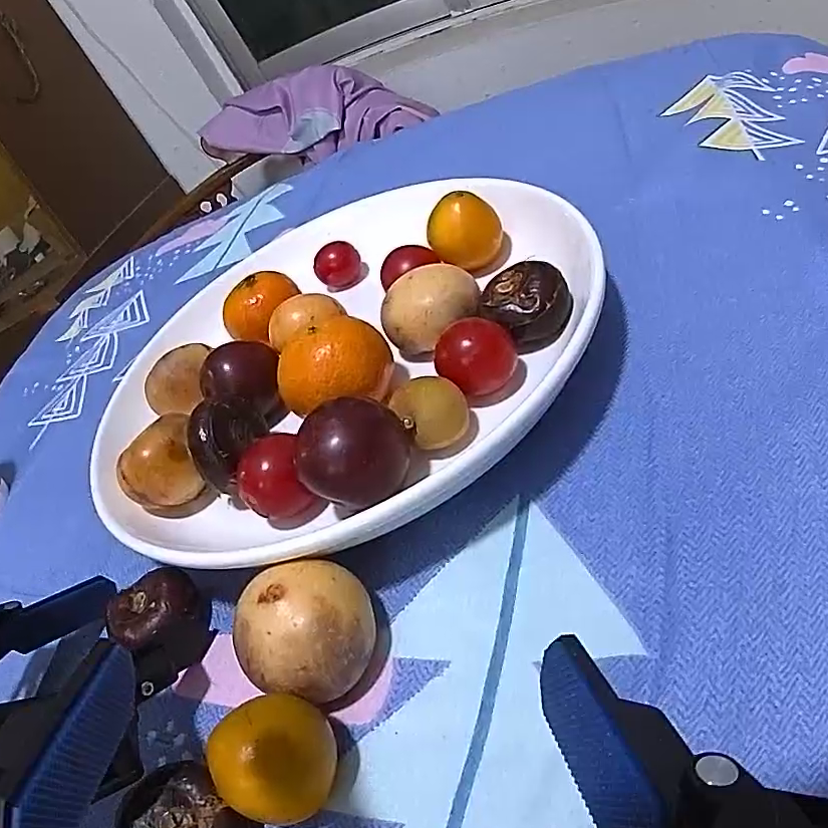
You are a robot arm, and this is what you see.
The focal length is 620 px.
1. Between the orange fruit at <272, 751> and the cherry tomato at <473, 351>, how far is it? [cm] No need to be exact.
15
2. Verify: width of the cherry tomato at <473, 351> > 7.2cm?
no
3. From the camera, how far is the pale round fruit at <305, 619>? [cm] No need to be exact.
17
